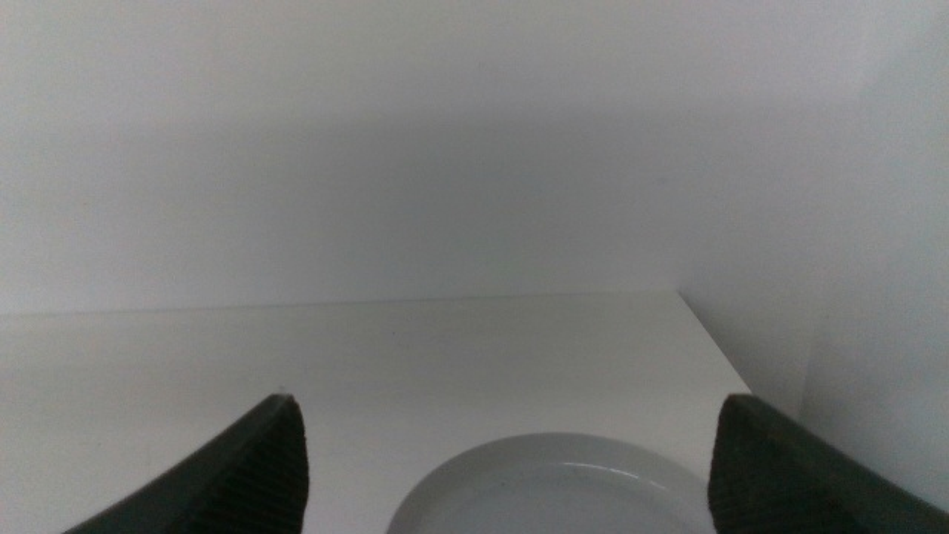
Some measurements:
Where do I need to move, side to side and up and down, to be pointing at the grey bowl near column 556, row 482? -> Before approaching the grey bowl near column 556, row 482, the arm must first move 43 millimetres to the right and 184 millimetres down.
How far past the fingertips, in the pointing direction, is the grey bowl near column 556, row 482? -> In the pointing direction, the distance still to close between the jaws and the grey bowl near column 556, row 482 is 232 millimetres.
